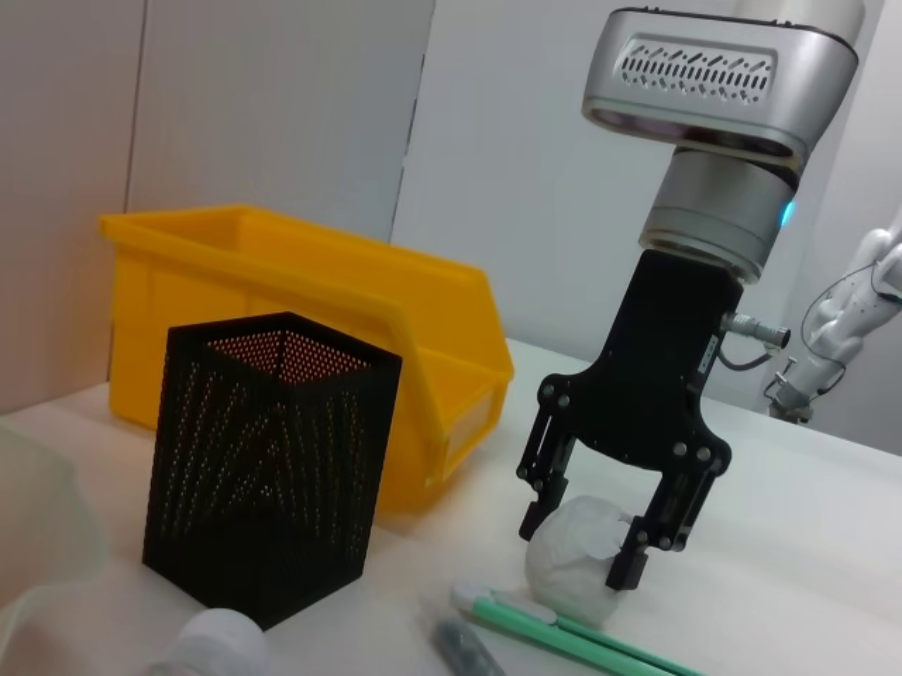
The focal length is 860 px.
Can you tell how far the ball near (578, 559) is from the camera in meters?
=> 0.383
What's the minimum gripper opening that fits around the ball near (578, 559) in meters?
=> 0.040
